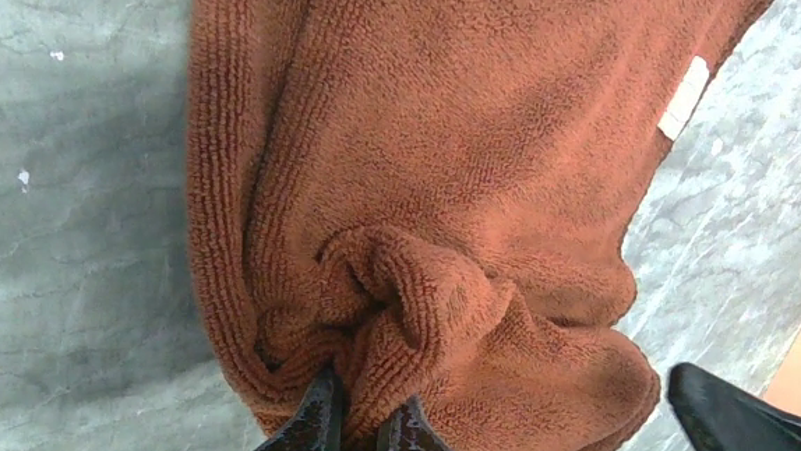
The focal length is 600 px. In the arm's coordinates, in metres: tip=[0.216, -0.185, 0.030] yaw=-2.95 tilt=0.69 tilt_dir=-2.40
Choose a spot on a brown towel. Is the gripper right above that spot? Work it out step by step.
Brown towel: pixel (430, 147)
Going straight down, the gripper lands at: (319, 330)
Error right in the image ≈ 0.027 m
Error up in the image ≈ 0.051 m
Image right, in the arm's axes = (cos(yaw), sin(yaw)) = (cos(-2.95), sin(-2.95)) = (-0.982, -0.190)
Image up, in the arm's axes = (-sin(yaw), cos(yaw)) = (0.190, -0.982)
Move = error right · image right + error up · image up = 0.027 · (-0.982, -0.190) + 0.051 · (0.190, -0.982) = (-0.017, -0.055) m
Goal = tip + move = (0.216, -0.185) + (-0.017, -0.055) = (0.199, -0.240) m
Distance to move = √((-0.017)² + (-0.055)²) = 0.058 m
Lined up (within 0.02 m)? 0.058 ≥ 0.02, so no
